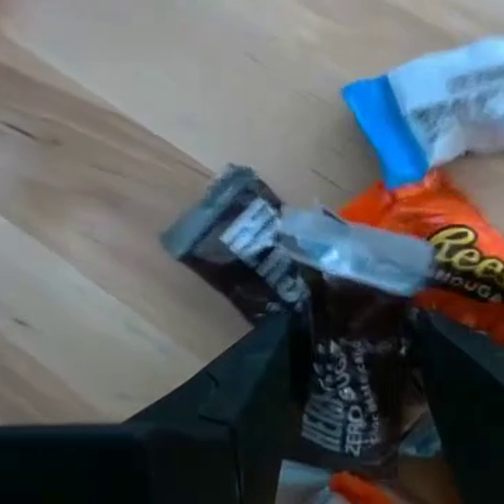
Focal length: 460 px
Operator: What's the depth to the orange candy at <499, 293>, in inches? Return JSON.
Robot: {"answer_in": 3.9}
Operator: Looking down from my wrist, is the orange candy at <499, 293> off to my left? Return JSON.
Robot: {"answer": false}
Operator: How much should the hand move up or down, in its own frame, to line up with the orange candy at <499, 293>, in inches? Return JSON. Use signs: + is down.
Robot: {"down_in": -0.5}
